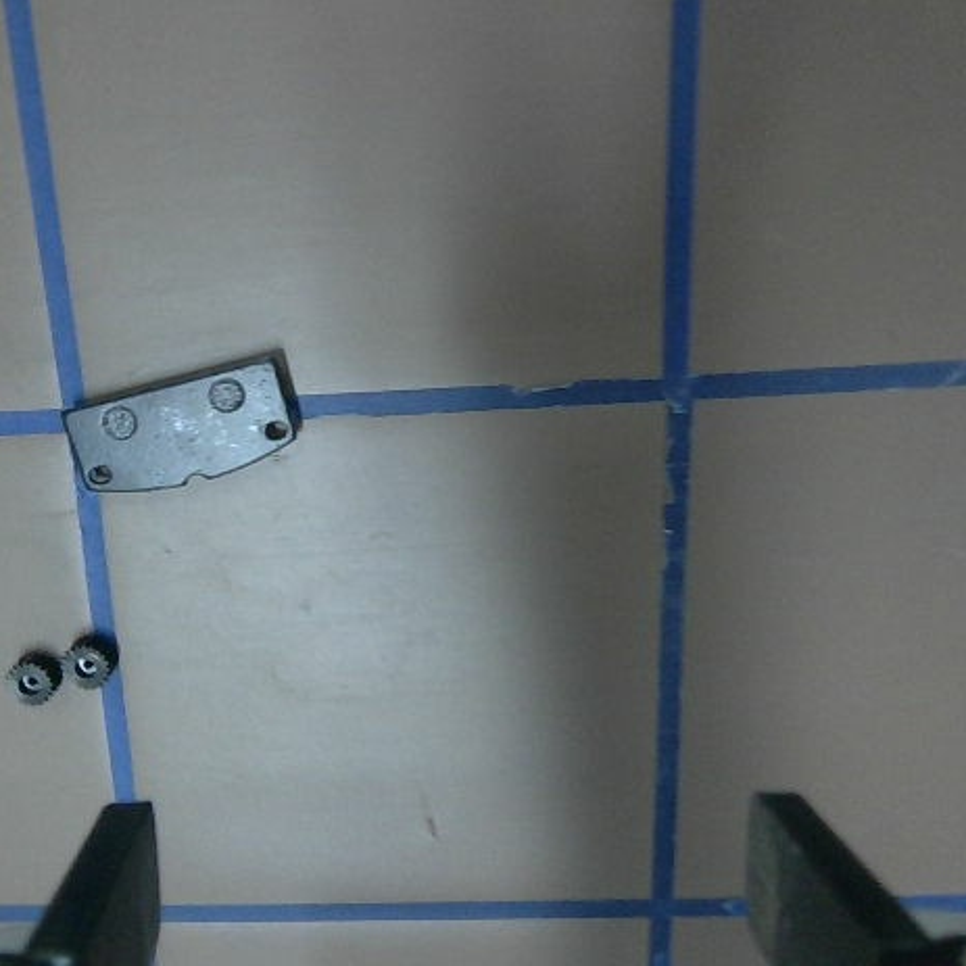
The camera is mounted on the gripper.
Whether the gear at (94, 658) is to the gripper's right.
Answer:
no
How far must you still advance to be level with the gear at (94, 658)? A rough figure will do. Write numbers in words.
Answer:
two hundred forty-five millimetres
